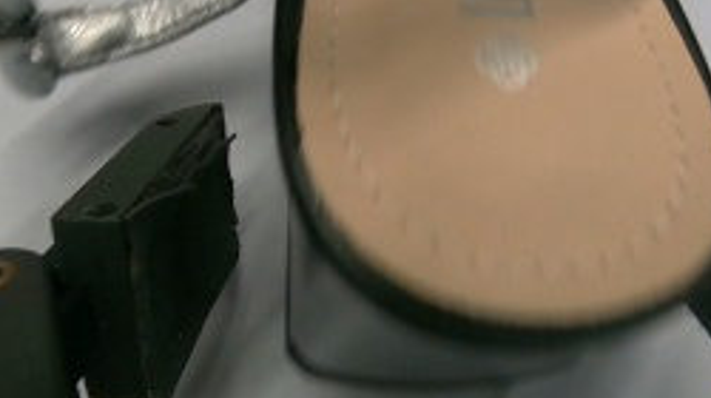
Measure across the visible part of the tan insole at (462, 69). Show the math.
Physical span ≈ 4.7 cm
Endpoints: (300, 69), (695, 69)
Apparent span = 695 − 300 = 395 px
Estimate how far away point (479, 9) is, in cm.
7.4
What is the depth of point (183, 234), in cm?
7.8
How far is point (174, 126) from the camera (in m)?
0.09
